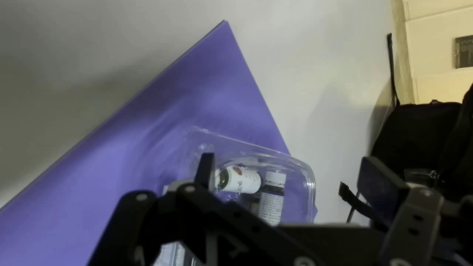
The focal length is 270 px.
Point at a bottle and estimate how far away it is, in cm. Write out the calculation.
Pixel: (237, 179)
Endpoints: (237, 191), (240, 166)
Size in pixels = √((240 - 237)² + (191 - 166)²) = 25 px
True size ≈ 2.4 cm
Depth = focal length × true size / size in pixels = 270 × 2.4 / 25 = 25.9 cm
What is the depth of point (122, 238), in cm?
8.6
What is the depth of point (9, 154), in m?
0.155
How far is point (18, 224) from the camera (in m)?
0.159
